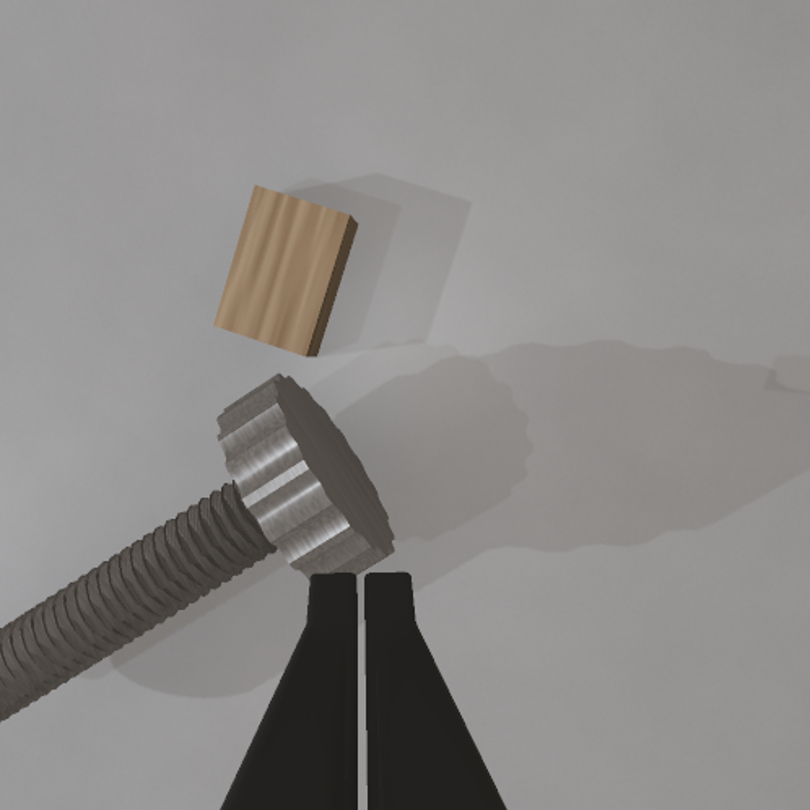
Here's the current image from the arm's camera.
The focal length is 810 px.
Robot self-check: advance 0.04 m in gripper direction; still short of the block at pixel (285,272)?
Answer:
Yep.
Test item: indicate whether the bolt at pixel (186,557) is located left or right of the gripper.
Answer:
Left.
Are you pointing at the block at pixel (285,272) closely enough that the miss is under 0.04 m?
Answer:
Yep.
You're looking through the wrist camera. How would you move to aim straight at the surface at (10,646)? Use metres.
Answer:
Left by 0.083 m, down by 0.061 m.
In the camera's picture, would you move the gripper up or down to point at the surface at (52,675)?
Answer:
Down.
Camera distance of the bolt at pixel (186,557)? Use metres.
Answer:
Approximately 0.181 m.
